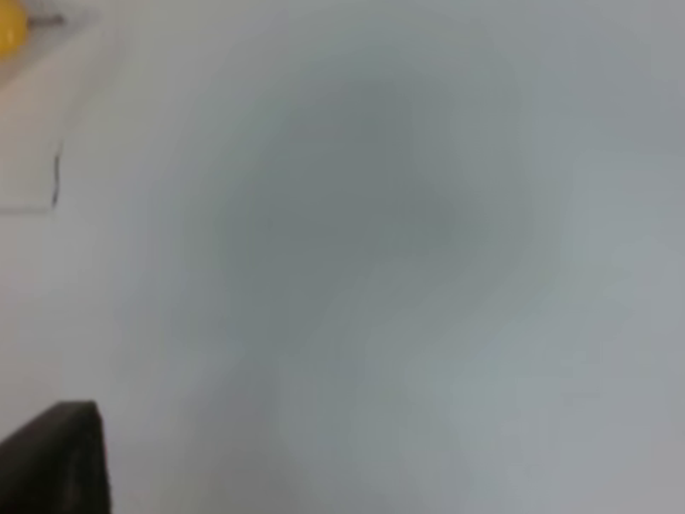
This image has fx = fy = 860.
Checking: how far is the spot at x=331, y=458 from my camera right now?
353 mm.

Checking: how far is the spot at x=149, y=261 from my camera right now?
398 mm.

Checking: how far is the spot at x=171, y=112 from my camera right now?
439 mm.

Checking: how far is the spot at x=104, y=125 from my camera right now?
435 mm.

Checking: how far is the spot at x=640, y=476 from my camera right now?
348 mm.

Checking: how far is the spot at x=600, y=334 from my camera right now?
381 mm.

